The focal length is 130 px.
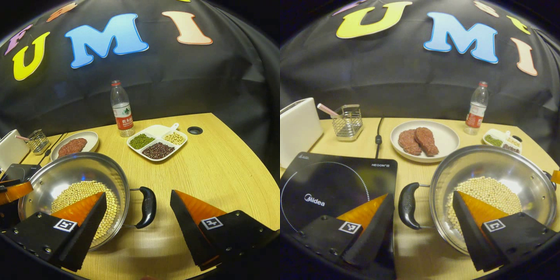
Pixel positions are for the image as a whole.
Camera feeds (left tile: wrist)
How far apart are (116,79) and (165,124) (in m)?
0.298

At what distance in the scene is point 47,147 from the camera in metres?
0.484

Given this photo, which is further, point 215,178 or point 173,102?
point 173,102

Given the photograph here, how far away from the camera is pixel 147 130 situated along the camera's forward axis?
0.443 meters

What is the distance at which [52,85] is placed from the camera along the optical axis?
443mm

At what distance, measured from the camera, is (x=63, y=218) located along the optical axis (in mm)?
71

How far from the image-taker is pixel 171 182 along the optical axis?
0.255 m

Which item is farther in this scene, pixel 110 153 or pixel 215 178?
pixel 110 153

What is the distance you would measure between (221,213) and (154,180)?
0.203 m

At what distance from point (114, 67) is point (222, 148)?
1.704ft

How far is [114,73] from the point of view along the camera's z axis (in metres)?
0.443

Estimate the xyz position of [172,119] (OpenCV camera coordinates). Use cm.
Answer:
(13.9, -9.8, 51.8)

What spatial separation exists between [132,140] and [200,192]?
0.904 ft

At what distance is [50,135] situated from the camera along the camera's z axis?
60.9 centimetres

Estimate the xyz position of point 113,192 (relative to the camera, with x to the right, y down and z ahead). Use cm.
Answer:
(-5.2, 11.9, 22.5)

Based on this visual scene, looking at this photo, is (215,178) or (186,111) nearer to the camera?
(215,178)

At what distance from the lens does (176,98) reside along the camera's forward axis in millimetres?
495
